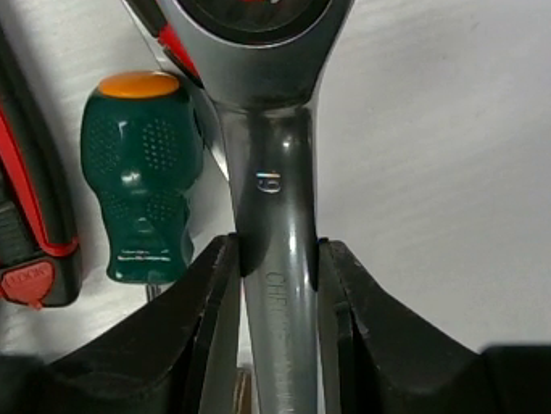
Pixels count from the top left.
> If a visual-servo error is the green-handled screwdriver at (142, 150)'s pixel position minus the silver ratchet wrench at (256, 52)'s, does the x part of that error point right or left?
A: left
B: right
A: left
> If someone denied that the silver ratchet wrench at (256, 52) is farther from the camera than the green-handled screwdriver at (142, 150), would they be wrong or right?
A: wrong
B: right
B: right
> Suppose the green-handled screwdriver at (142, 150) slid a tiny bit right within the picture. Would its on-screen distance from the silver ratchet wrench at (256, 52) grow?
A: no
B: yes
A: no
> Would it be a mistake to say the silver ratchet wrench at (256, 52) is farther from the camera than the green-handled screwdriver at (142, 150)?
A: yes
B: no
A: yes
